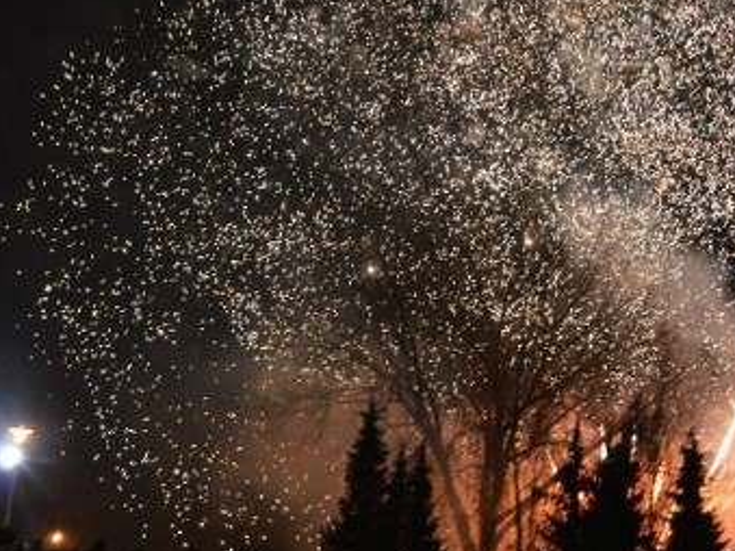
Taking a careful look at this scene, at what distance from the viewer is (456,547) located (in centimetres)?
4661

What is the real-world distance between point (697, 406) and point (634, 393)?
112 inches

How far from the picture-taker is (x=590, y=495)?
3117 centimetres

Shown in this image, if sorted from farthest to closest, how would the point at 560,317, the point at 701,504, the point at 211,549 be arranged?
the point at 211,549 > the point at 560,317 > the point at 701,504

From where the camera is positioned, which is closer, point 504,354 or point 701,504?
point 701,504

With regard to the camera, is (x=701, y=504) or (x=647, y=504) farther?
(x=647, y=504)

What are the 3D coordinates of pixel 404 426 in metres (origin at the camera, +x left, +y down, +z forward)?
(-1.27, 4.99, 46.25)

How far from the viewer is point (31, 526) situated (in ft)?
178

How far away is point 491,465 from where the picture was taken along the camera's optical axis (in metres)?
38.6

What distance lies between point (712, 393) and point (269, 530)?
20.7 m

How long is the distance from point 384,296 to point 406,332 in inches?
50.6

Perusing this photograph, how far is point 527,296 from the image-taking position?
3864 cm

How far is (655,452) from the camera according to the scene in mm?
39239

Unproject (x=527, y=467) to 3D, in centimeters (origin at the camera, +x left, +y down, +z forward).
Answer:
(-511, 609, 4394)

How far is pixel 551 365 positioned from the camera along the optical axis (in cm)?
3907

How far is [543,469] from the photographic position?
141 feet

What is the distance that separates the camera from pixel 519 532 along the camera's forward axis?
131 ft

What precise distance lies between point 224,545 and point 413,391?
63.9 feet

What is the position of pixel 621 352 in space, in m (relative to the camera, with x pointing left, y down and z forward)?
(-7.31, 2.24, 39.44)

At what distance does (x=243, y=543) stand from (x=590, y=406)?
20.7 metres

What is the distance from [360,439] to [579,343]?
7507 millimetres

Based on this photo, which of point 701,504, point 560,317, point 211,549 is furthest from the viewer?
point 211,549
